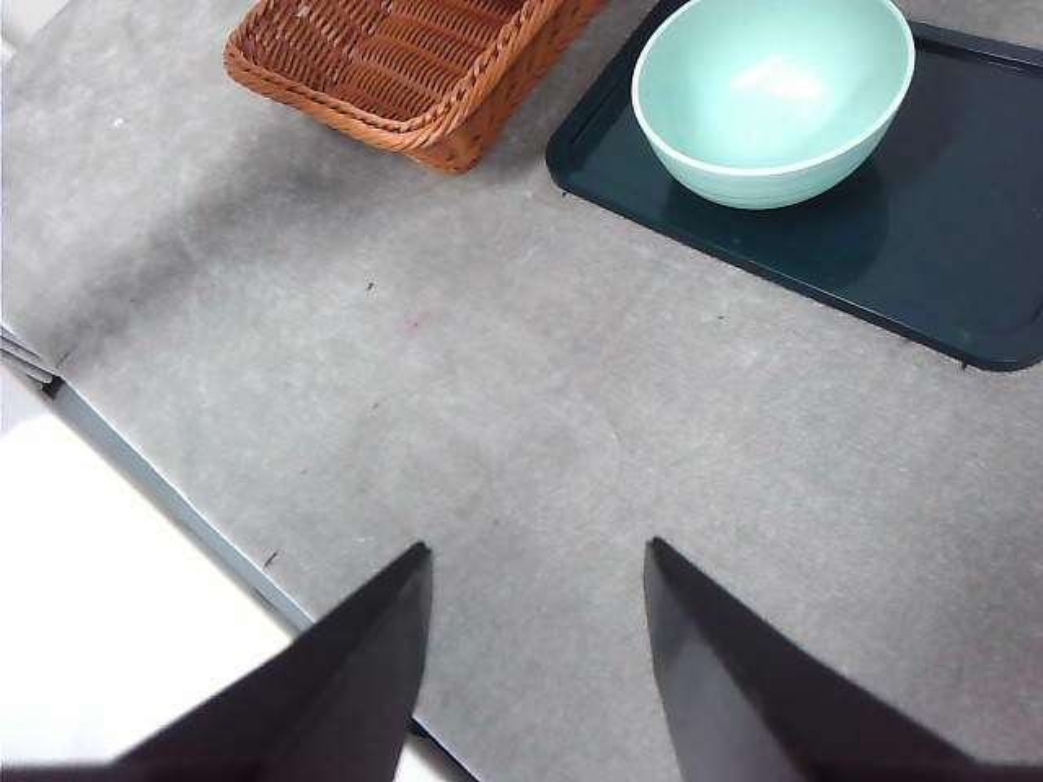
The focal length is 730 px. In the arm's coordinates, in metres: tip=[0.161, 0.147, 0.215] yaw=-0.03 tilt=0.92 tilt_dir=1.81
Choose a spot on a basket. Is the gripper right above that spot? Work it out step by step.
Basket: pixel (409, 67)
Where the gripper would land: (698, 696)
Offset right in the image: about -0.142 m
Offset up in the image: about 0.378 m
Image right, in the arm's axes = (cos(yaw), sin(yaw)) = (cos(-0.03), sin(-0.03)) = (1.000, -0.030)
Image up, in the arm's axes = (-sin(yaw), cos(yaw)) = (0.030, 1.000)
Move = offset right * image right + offset up * image up = -0.142 * (1.000, -0.030) + 0.378 * (0.030, 1.000) = (-0.131, 0.382) m
New position = tip + move = (0.161, 0.147) + (-0.131, 0.382) = (0.030, 0.529) m
Distance to move = sqrt((-0.131)^2 + 0.382^2) = 0.404 m
Lined up (within 0.02 m)? 0.404 >= 0.02, so no
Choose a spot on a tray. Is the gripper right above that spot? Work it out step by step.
Tray: pixel (913, 245)
Where the gripper would land: (698, 696)
Offset right in the image: about 0.115 m
Offset up in the image: about 0.186 m
Image right, in the arm's axes = (cos(yaw), sin(yaw)) = (cos(-0.03), sin(-0.03)) = (1.000, -0.030)
Image up, in the arm's axes = (-sin(yaw), cos(yaw)) = (0.030, 1.000)
Move = offset right * image right + offset up * image up = 0.115 * (1.000, -0.030) + 0.186 * (0.030, 1.000) = (0.121, 0.183) m
New position = tip + move = (0.161, 0.147) + (0.121, 0.183) = (0.282, 0.330) m
Distance to move = sqrt(0.121^2 + 0.183^2) = 0.219 m
Lined up (within 0.02 m)? 0.219 >= 0.02, so no
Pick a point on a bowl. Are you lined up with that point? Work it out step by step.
Bowl: pixel (770, 96)
Where the gripper would land: (698, 696)
Offset right in the image: about 0.069 m
Offset up in the image: about 0.284 m
Image right, in the arm's axes = (cos(yaw), sin(yaw)) = (cos(-0.03), sin(-0.03)) = (1.000, -0.030)
Image up, in the arm's axes = (-sin(yaw), cos(yaw)) = (0.030, 1.000)
Move = offset right * image right + offset up * image up = 0.069 * (1.000, -0.030) + 0.284 * (0.030, 1.000) = (0.078, 0.282) m
New position = tip + move = (0.161, 0.147) + (0.078, 0.282) = (0.239, 0.429) m
Distance to move = sqrt(0.078^2 + 0.282^2) = 0.293 m
Lined up (within 0.02 m)? 0.293 >= 0.02, so no
